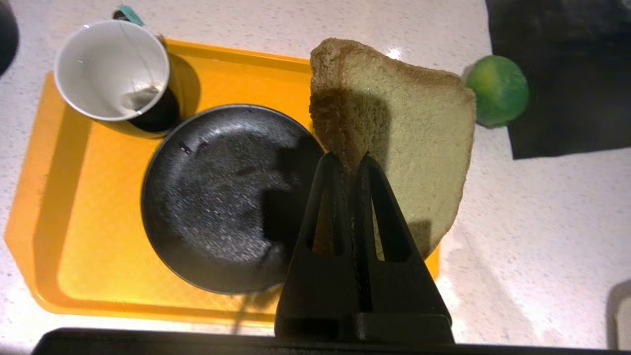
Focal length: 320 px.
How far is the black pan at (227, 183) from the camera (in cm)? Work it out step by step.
Physical size ≈ 18.6 cm
Edge pixels: (197, 285), (251, 105)
Size in the image = √((251 - 197)² + (285 - 105)²) = 188 px
Distance = focal length · physical size / size in the image = 320 · 18.6 / 188 = 31.7 cm
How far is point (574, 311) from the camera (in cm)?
36.8
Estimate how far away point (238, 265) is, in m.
0.32
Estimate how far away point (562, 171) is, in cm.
39.1
